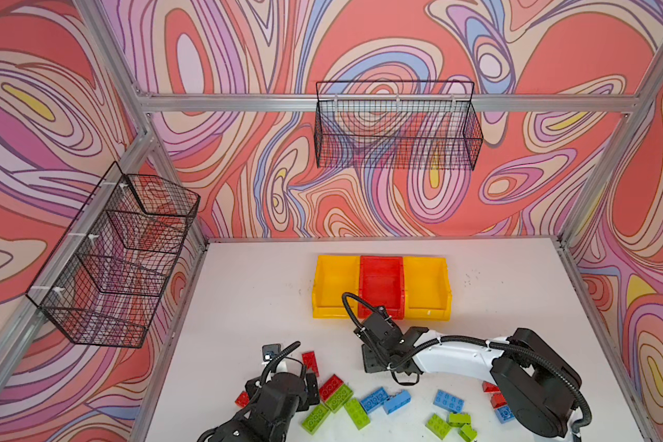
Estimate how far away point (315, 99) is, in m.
0.901
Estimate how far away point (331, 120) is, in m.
1.000
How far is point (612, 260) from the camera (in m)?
1.054
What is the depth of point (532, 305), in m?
1.075
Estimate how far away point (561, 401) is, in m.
0.517
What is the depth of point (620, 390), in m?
0.922
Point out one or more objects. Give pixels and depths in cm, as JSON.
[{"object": "green lego brick right small", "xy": [462, 419], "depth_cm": 85.1}, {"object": "green lego brick", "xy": [340, 396], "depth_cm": 88.3}, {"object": "green lego brick", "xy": [359, 417], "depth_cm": 85.9}, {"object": "green lego brick", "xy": [469, 434], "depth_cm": 82.5}, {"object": "green lego brick right large", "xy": [441, 427], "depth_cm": 84.0}]
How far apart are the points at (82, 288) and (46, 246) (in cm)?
9.2
